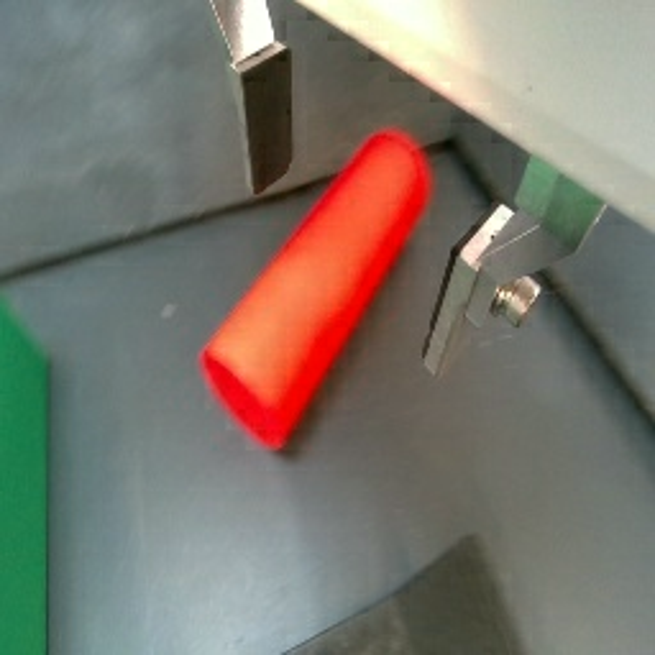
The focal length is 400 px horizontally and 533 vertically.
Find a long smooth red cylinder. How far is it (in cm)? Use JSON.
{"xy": [269, 359], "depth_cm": 17.5}
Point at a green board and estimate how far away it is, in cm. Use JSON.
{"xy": [24, 367], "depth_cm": 20.3}
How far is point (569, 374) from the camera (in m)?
0.221
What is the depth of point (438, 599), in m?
0.152
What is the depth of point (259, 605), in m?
0.171
